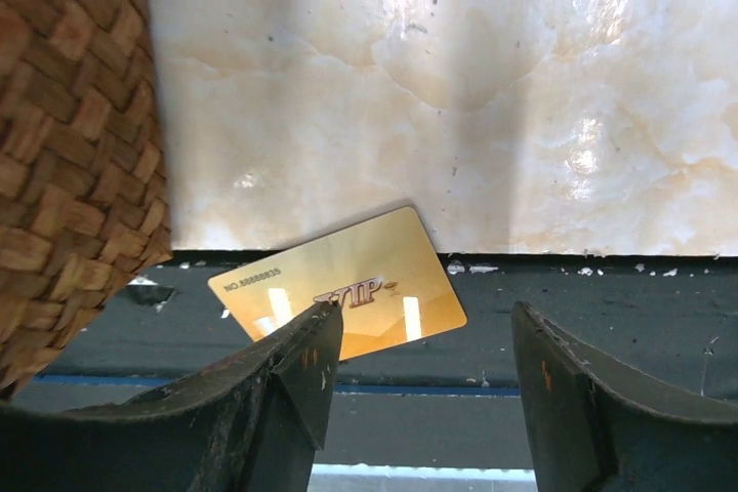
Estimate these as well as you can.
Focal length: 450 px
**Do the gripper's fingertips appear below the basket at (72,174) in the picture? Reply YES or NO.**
YES

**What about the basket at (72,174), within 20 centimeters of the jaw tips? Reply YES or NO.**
YES

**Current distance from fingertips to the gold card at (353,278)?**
0.03 meters

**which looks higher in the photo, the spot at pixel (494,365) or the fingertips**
the fingertips

